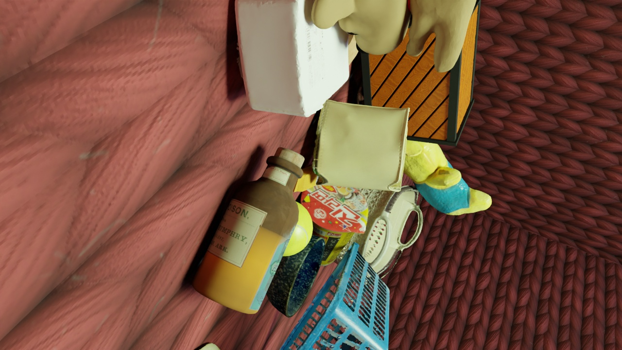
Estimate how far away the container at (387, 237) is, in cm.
83.0
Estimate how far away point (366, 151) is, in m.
0.546
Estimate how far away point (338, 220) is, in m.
0.625
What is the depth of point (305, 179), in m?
0.601
